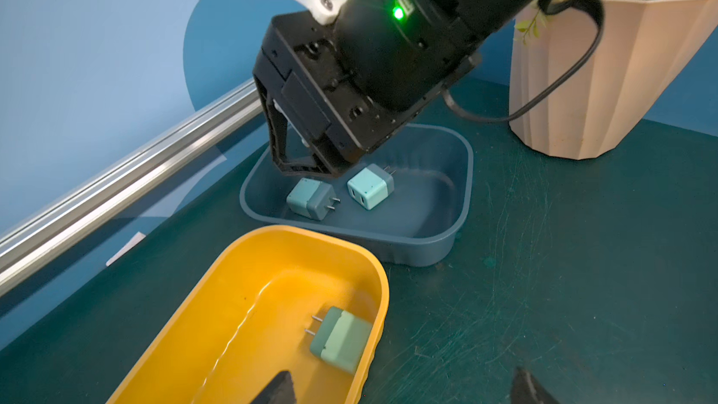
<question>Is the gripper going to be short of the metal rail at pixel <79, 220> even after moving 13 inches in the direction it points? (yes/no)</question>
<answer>No</answer>
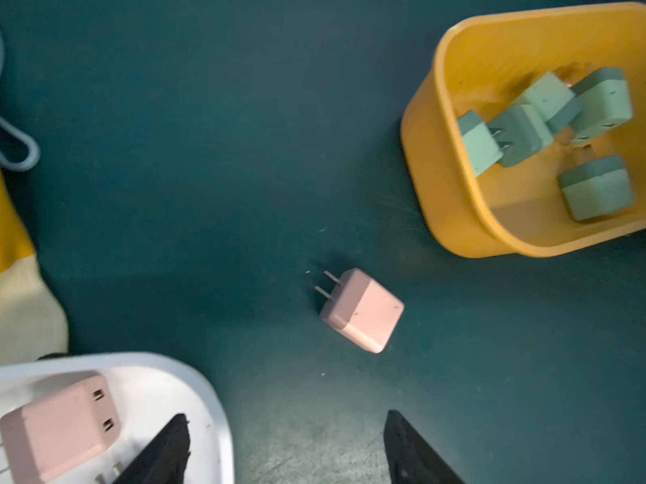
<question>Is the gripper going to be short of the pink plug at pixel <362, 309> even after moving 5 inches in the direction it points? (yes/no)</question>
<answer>No</answer>
